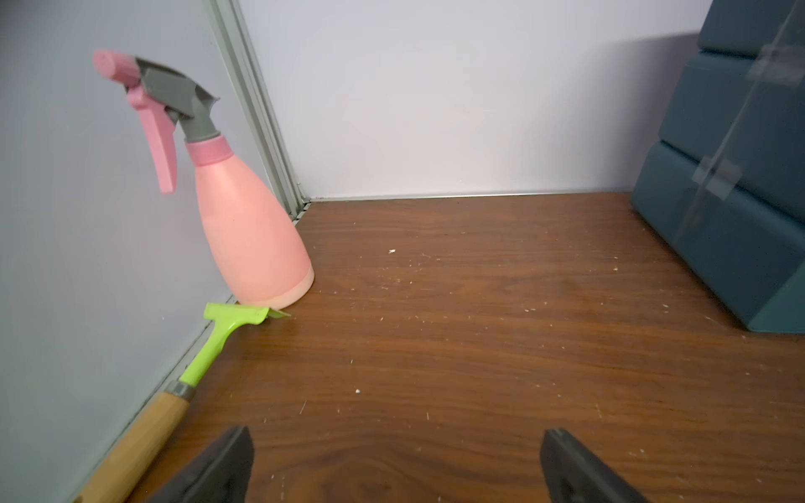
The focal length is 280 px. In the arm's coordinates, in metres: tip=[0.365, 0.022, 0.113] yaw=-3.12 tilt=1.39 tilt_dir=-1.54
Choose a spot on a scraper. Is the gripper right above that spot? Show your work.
Scraper: at (219, 344)
Going straight down, the gripper lands: below the image
Error right in the image ~ -0.164 m
Error up in the image ~ 0.108 m
Image right, in the arm's axes = (cos(yaw), sin(yaw)) = (cos(-3.12), sin(-3.12)) = (-1.000, -0.022)
Image up, in the arm's axes = (-sin(yaw), cos(yaw)) = (0.022, -1.000)
Move = error right * image right + error up * image up = -0.164 * (-1.000, -0.022) + 0.108 * (0.022, -1.000) = (0.166, -0.104) m
Target = tip + move = (0.365, 0.022) + (0.166, -0.104) = (0.531, -0.082) m
Length of the move = sqrt(0.166**2 + (-0.104)**2) = 0.196 m
Lined up (within 0.02 m)? 0.196 >= 0.02, so no
